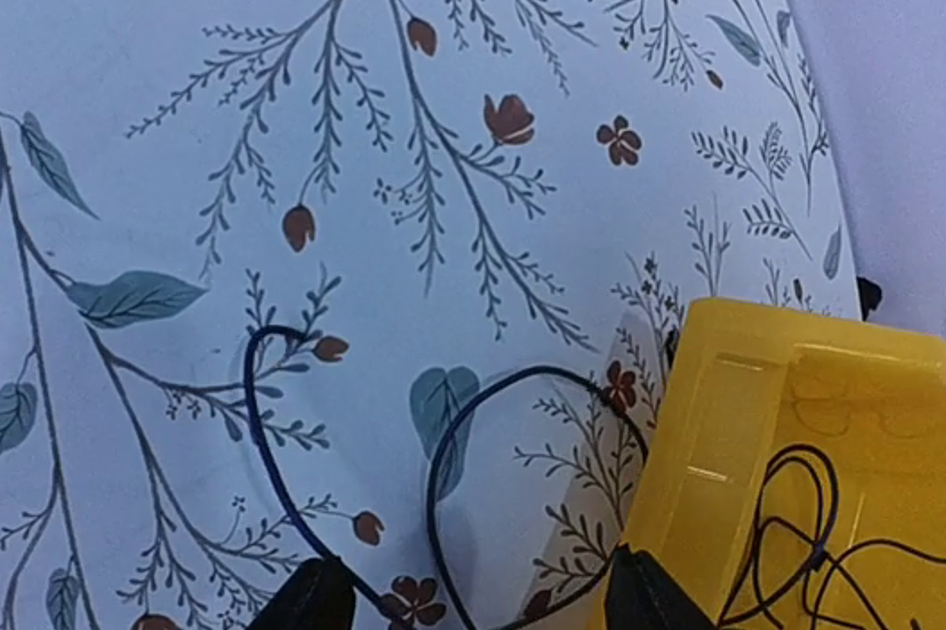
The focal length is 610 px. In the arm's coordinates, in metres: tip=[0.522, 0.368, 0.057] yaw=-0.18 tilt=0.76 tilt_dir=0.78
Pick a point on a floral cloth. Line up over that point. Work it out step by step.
Floral cloth: at (442, 108)
Where the gripper would land: (384, 527)
Gap right in the image ≈ 0.016 m
Gap up in the image ≈ 0.102 m
Image right, in the arm's axes = (cos(yaw), sin(yaw)) = (cos(-0.18), sin(-0.18)) = (0.984, -0.179)
Image up, in the arm's axes = (-sin(yaw), cos(yaw)) = (0.179, 0.984)
Move = gap right · image right + gap up · image up = 0.016 · (0.984, -0.179) + 0.102 · (0.179, 0.984) = (0.034, 0.098) m
New position = tip + move = (0.522, 0.368) + (0.034, 0.098) = (0.556, 0.466) m
Distance to move = √(0.034² + 0.098²) = 0.104 m
Lined up before the move (within 0.02 m)? 0.104 ≥ 0.02, so no
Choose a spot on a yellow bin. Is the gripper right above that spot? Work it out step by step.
Yellow bin: at (765, 381)
Where the gripper would land: (384, 527)
Gap right in the image ≈ 0.078 m
Gap up in the image ≈ 0.029 m
Image right, in the arm's axes = (cos(yaw), sin(yaw)) = (cos(-0.18), sin(-0.18)) = (0.984, -0.179)
Image up, in the arm's axes = (-sin(yaw), cos(yaw)) = (0.179, 0.984)
Move = gap right · image right + gap up · image up = 0.078 · (0.984, -0.179) + 0.029 · (0.179, 0.984) = (0.082, 0.015) m
New position = tip + move = (0.522, 0.368) + (0.082, 0.015) = (0.604, 0.383) m
Distance to move = √(0.082² + 0.015²) = 0.083 m
Lined up (within 0.02 m)? 0.083 ≥ 0.02, so no
